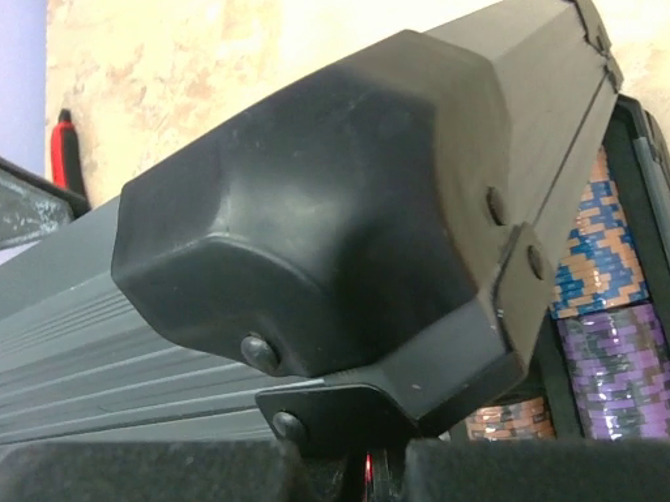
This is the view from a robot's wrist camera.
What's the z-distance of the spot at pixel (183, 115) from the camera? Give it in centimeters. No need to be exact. 51 centimeters.
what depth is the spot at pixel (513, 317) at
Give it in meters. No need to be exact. 0.08 meters.
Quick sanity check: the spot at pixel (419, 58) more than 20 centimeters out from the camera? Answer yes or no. No.
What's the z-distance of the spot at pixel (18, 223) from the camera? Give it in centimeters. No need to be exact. 26 centimeters.
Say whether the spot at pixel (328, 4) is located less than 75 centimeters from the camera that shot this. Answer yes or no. Yes.
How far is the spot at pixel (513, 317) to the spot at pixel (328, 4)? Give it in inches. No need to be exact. 15 inches.
